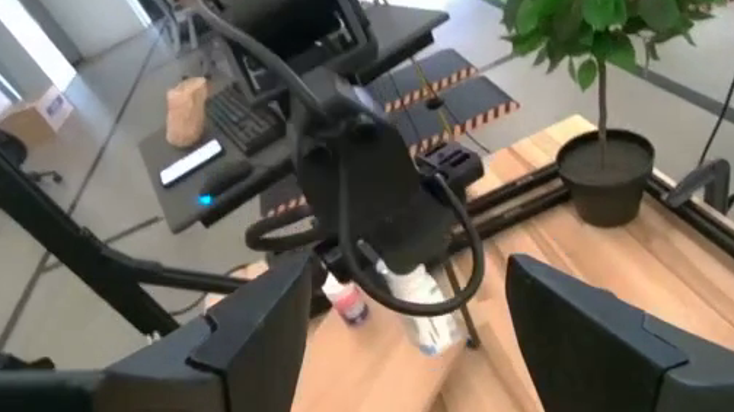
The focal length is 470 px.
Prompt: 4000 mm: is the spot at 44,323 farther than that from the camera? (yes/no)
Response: No.

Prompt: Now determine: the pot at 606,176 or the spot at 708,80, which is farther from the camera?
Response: The spot at 708,80.

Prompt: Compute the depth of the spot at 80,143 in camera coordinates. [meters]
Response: 4.502 m.

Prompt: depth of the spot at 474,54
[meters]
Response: 3.127 m.

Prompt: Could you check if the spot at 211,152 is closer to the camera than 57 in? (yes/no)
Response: Yes.

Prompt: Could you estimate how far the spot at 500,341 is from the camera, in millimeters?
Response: 599 mm.

